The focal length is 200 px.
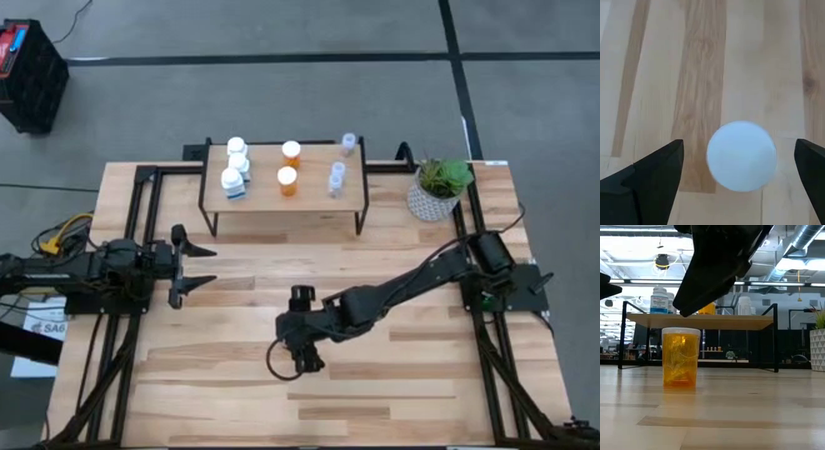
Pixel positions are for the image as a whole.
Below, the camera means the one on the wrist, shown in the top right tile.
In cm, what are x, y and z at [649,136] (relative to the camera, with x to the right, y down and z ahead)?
(-6.0, 2.3, 19.9)

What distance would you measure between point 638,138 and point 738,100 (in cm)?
10.6

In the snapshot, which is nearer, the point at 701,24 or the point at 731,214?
the point at 731,214

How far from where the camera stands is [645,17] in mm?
239

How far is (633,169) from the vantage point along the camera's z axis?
0.235 ft

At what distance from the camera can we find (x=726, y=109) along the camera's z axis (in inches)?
8.23

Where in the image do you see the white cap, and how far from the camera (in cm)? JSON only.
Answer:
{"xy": [742, 154], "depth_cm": 13.0}

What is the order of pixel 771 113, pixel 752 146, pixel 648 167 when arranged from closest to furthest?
pixel 648 167, pixel 752 146, pixel 771 113

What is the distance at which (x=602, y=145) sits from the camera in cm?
19.5

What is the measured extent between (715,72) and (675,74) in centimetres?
4.3

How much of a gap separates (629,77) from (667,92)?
0.044m

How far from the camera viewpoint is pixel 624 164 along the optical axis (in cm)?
19.1

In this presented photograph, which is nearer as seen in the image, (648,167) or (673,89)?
(648,167)

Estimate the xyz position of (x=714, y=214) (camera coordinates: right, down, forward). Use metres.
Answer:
(0.002, 0.091, 0.181)

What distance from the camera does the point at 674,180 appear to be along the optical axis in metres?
0.091

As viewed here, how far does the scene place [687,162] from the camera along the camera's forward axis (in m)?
0.193

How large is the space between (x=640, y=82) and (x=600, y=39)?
70 mm

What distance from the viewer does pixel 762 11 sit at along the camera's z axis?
0.247 metres
